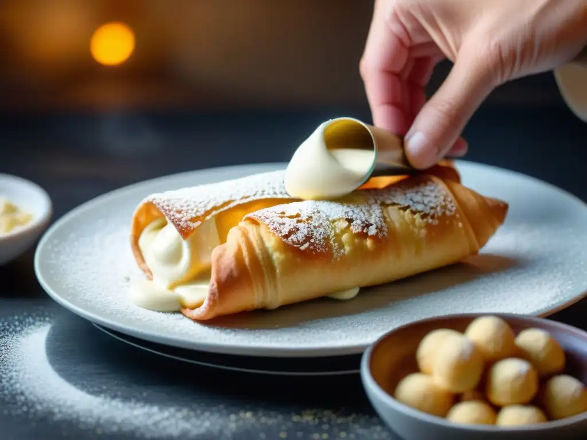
### Give me the range from the camera to the surface at (180, 212). I need it in centimetres. Reply in plain English.
I'd estimate 66.9 cm.

### Compute the depth of the golden brown crust at (360, 258) in camera coordinates. I need it in centimetres. Reply in plain English.
66.4 cm, roughly.

### Looking at this photo, what's the depth of the fried dough ball at (423, 395)? I need it in centimetres. Reply in plain English.
51.8 cm from the camera.

### What's the z-distance of the surface at (451, 196) from the camera? I need it in centimetres. Reply in plain English.
It's roughly 71.4 cm from the lens.

### what depth is the surface at (399, 282) at
I need it in centimetres. Reply in plain English.
That's 69.1 cm.

### Measure the straight-line distance from the fried dough ball at (423, 395) to the golden brown crust at (360, 258). I need it in centimetres. Reply in plain English.
About 15.6 cm.

### For this image, determine the depth of the surface at (468, 217). I need it in centimetres. Reply in plain English.
Approximately 71.3 cm.

